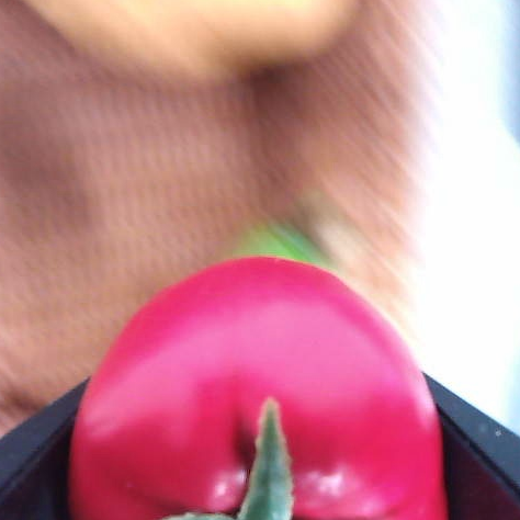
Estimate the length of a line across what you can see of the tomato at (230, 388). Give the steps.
True size: about 5.9 cm
Edges: (87, 388), (428, 388)
Apparent size = 428 - 87 = 341 px
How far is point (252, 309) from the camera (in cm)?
8.4
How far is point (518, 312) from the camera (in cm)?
24.4
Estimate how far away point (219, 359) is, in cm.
7.9
